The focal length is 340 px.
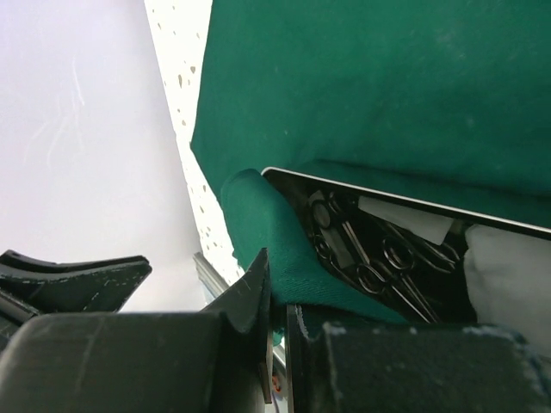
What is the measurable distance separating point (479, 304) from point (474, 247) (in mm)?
39

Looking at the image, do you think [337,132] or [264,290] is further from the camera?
[337,132]

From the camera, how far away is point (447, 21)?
0.16m

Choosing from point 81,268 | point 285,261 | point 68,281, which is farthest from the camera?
point 81,268

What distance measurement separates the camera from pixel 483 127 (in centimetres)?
16.6

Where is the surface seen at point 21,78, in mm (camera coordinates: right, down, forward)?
(-366, -187, 468)

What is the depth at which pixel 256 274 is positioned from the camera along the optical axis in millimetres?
107

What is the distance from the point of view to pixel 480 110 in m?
0.16

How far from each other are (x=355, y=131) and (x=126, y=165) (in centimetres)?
49.4

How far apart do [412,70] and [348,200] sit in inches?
4.19

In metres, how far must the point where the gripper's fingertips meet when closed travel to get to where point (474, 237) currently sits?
0.11

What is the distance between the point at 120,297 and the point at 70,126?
1.167ft

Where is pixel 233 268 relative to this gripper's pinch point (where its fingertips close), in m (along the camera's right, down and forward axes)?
(-0.083, 0.081, 0.439)

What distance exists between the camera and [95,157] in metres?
0.57

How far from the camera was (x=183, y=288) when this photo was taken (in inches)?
31.98

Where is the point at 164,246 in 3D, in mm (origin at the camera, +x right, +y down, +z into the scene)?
(-253, 74, 727)

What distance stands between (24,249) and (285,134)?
0.52 meters

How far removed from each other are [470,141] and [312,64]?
127 millimetres

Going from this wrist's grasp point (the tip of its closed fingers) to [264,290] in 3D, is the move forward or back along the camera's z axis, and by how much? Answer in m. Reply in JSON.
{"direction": "back", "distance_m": 0.056}

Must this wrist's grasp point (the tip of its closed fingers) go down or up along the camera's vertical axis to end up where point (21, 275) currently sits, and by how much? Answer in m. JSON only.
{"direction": "down", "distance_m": 0.033}

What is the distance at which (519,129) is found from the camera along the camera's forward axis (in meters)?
0.15

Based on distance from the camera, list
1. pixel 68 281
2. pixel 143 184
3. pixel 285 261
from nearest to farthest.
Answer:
pixel 285 261, pixel 68 281, pixel 143 184

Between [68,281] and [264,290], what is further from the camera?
[68,281]

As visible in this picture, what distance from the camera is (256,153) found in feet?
1.20

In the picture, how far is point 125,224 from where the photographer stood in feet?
2.14

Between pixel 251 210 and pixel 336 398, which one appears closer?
pixel 336 398

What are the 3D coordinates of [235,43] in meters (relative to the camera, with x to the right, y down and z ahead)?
(-0.045, -0.160, 0.320)
